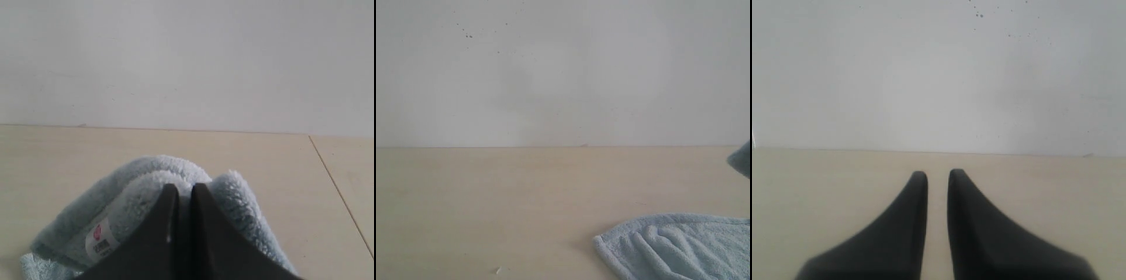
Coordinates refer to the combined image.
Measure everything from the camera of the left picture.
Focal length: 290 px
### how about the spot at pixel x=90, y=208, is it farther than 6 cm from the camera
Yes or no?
Yes.

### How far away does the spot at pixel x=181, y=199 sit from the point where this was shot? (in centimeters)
Depth: 11 cm.

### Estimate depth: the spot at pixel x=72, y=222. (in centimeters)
14 cm, roughly.

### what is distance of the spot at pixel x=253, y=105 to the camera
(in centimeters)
The depth is 68 cm.

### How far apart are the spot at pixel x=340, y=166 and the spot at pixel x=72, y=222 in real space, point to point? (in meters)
Best guess: 0.67 m.

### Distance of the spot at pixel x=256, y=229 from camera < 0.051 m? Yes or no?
No.

